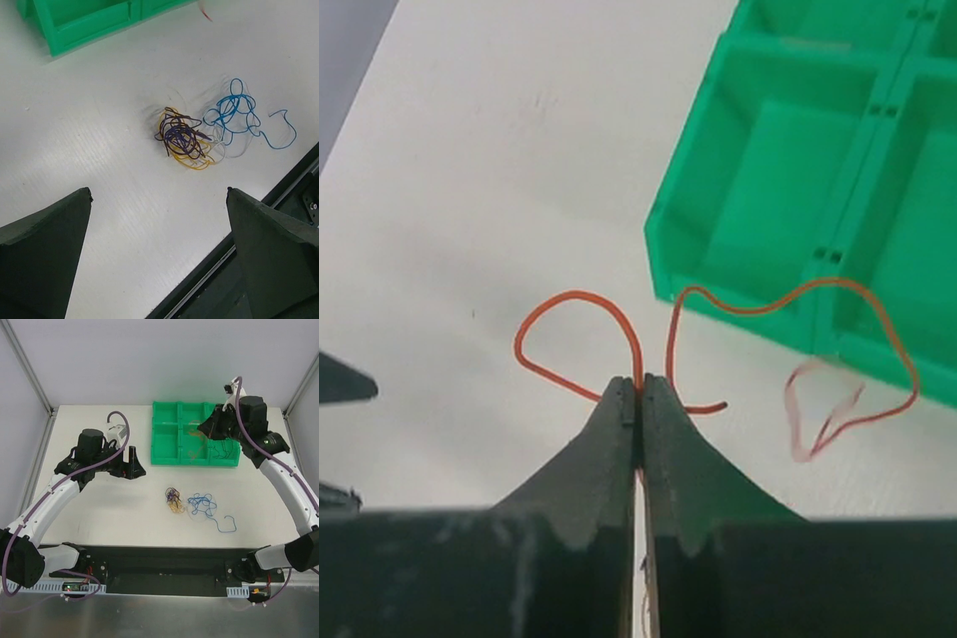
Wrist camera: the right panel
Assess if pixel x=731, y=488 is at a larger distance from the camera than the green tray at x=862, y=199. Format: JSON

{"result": false}

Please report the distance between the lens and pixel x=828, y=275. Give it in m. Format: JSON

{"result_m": 0.369}

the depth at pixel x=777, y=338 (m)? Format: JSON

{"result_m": 0.428}

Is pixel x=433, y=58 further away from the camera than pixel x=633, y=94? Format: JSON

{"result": true}

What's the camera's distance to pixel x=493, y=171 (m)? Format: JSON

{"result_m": 0.612}

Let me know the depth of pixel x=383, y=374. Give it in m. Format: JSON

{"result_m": 0.618}

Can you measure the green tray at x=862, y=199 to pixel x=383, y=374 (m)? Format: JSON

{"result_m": 0.458}

